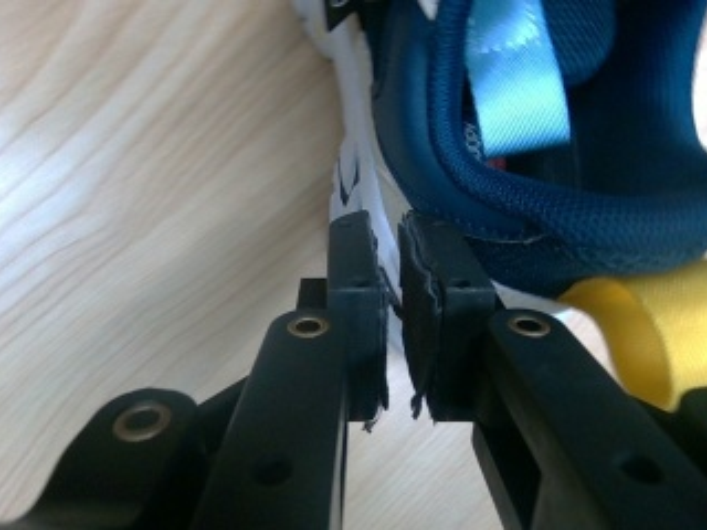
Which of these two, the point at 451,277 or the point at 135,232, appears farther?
the point at 135,232

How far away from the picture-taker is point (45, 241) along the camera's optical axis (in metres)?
0.15

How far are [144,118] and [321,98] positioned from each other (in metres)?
0.06

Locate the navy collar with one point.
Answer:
(573, 166)

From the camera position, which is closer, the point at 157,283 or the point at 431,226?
the point at 431,226

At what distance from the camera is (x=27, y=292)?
0.15m

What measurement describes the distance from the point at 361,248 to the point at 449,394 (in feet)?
0.11

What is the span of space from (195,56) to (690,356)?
0.536ft

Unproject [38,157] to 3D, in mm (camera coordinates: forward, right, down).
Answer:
(153, -101, -34)

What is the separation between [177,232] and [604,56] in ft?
0.46

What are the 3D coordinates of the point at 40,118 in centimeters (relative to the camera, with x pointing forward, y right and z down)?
(15.3, -10.0, -4.7)

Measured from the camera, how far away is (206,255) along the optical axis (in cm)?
16.2

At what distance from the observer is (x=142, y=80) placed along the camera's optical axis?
0.521 ft

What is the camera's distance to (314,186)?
0.17m

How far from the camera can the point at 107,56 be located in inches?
6.17

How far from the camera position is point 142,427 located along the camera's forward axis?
6.0 centimetres

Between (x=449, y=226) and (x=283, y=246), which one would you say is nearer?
(x=449, y=226)

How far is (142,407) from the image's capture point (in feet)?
0.21
